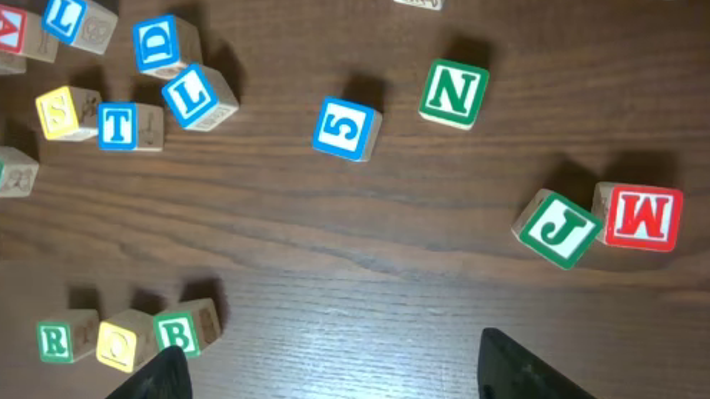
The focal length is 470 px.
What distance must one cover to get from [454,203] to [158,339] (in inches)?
8.31

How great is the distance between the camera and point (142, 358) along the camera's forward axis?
1.029 feet

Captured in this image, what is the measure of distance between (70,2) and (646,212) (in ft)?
1.179

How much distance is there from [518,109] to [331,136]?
107 mm

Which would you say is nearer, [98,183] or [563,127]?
[563,127]

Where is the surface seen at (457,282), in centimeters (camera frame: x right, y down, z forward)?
(6.1, 5.0, 28.4)

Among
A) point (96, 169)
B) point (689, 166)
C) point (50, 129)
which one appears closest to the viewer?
point (689, 166)

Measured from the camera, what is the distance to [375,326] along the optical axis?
0.297 metres

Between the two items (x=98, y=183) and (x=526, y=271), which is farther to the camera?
(x=98, y=183)

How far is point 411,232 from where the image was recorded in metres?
0.288

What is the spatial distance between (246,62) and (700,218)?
275 millimetres

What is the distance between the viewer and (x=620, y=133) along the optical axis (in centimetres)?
26.0

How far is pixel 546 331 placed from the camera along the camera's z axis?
27.6 centimetres

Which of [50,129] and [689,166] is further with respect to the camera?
[50,129]

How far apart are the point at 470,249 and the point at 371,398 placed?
0.117m

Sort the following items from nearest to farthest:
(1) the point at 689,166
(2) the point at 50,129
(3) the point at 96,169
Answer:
(1) the point at 689,166
(2) the point at 50,129
(3) the point at 96,169

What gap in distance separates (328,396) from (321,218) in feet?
0.396

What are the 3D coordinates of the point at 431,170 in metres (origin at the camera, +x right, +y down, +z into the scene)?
(0.045, -0.017, 0.282)

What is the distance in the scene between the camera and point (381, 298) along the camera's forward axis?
295 mm

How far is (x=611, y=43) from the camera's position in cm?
25.7

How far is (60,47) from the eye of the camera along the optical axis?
1.085 feet

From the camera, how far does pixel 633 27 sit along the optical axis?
25.5 cm

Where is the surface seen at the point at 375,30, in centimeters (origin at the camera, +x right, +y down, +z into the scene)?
(1.2, -10.2, 28.2)
